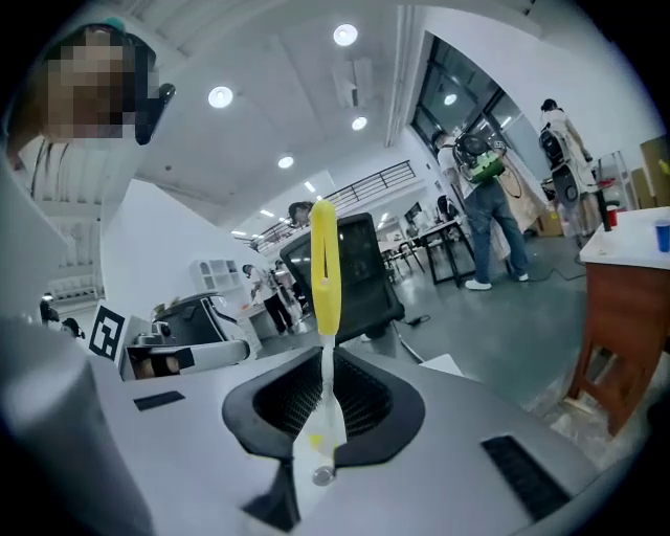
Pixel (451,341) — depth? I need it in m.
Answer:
Around 0.904 metres.
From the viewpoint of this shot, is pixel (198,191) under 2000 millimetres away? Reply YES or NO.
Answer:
NO.
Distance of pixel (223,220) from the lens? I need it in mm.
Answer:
Around 5553 millimetres.
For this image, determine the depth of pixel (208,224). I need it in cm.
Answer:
Around 305.1 centimetres.
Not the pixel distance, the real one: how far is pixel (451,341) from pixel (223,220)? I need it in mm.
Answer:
Around 7449 millimetres.
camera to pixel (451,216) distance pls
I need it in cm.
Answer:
Around 402.2 centimetres.
